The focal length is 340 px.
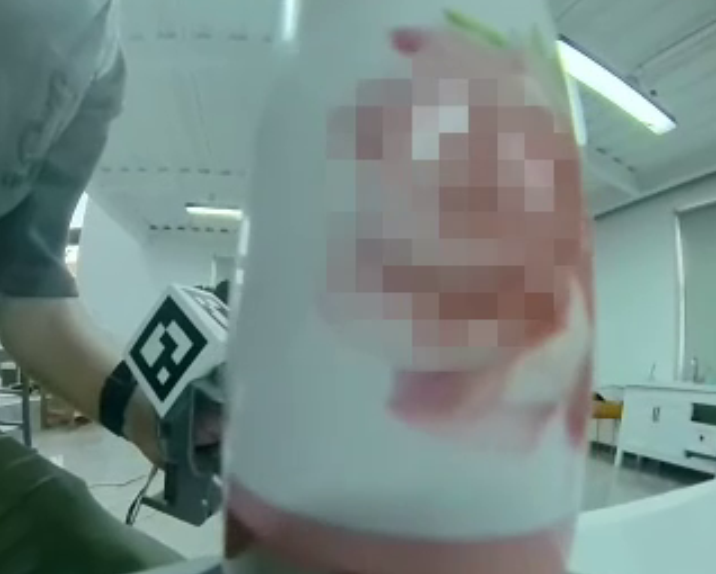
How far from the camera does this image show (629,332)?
294.7cm

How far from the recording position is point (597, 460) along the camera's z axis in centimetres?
243.3

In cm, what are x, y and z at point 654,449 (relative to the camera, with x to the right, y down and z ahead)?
(245.0, 113.3, 199.8)

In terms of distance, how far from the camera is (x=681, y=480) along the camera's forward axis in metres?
1.697

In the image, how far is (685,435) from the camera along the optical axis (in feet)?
5.889

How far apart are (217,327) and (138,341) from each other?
0.084 metres

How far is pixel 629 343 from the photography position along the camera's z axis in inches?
114.74

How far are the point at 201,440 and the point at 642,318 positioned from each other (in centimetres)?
393.8

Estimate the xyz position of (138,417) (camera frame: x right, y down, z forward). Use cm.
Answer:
(-22.2, 11.6, 28.9)

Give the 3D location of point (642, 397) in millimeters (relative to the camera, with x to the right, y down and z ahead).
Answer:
(2429, 762, 2257)

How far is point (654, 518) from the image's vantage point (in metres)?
0.243

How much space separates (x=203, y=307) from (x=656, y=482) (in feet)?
10.012

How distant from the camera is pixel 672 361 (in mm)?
2410

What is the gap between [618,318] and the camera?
3.120 meters

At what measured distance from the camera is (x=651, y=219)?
9.669 ft
